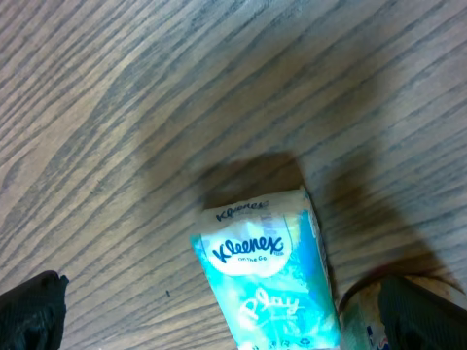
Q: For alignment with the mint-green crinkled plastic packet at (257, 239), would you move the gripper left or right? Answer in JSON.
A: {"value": "right"}
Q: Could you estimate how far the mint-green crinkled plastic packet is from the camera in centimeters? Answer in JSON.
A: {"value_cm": 12.8}
